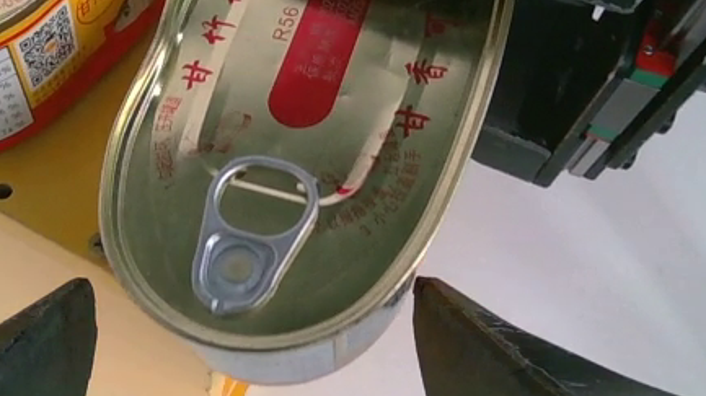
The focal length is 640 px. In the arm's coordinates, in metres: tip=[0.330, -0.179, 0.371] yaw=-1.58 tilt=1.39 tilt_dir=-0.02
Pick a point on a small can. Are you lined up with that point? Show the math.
Small can: at (295, 132)
Where the gripper would land if it went straight down: (253, 295)
Offset right in the image: about 0.006 m
Offset up in the image: about 0.021 m
Image right, in the arm's axes = (cos(yaw), sin(yaw)) = (cos(-1.58), sin(-1.58)) = (-0.009, -1.000)
Image up, in the arm's axes = (-sin(yaw), cos(yaw)) = (1.000, -0.009)
Move = offset right * image right + offset up * image up = 0.006 * (-0.009, -1.000) + 0.021 * (1.000, -0.009) = (0.021, -0.006) m
New position = tip + move = (0.330, -0.179) + (0.021, -0.006) = (0.351, -0.185) m
Length of the move = sqrt(0.021^2 + (-0.006)^2) = 0.022 m
Lined up (within 0.02 m)? 0.022 >= 0.02, so no
